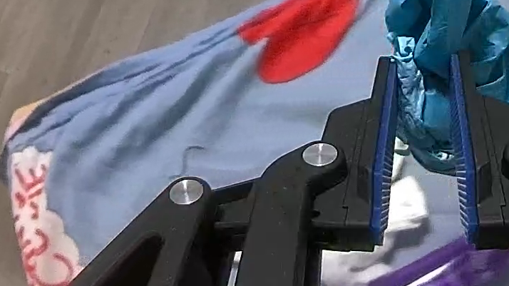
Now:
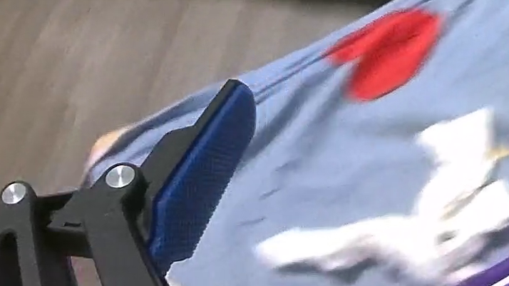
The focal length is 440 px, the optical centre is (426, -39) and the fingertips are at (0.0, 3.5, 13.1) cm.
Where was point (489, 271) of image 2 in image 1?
[398, 272]
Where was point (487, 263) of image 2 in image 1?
[395, 264]
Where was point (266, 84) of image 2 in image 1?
[176, 60]
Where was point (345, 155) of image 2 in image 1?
[251, 140]
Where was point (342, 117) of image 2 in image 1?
[250, 99]
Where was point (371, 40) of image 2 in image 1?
[284, 19]
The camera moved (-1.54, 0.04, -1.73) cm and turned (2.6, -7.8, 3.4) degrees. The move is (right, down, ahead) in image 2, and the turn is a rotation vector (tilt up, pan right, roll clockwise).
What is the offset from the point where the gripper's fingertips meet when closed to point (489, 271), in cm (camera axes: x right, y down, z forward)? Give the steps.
Match in image 1: (398, 272)
Lens distortion: too large to triangulate
Estimated depth ≈ 20.1 cm
Right of the camera ≈ 3.6 cm
Down from the camera ≈ 17.5 cm
Offset = (right, down, depth) − fingertips = (3.6, 17.5, 20.1) − (0.0, 3.5, 13.1) = (3.6, 14.0, 7.0) cm
Would closing now pinch that exact spot? no
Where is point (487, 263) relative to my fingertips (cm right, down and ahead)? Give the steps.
Match in image 1: (395, 264)
Lens distortion: too large to triangulate
Estimated depth ≈ 22.3 cm
Right of the camera ≈ 3.8 cm
Down from the camera ≈ 18.6 cm
Offset = (right, down, depth) − fingertips = (3.8, 18.6, 22.3) − (0.0, 3.5, 13.1) = (3.8, 15.1, 9.2) cm
Would closing now pinch that exact spot? no
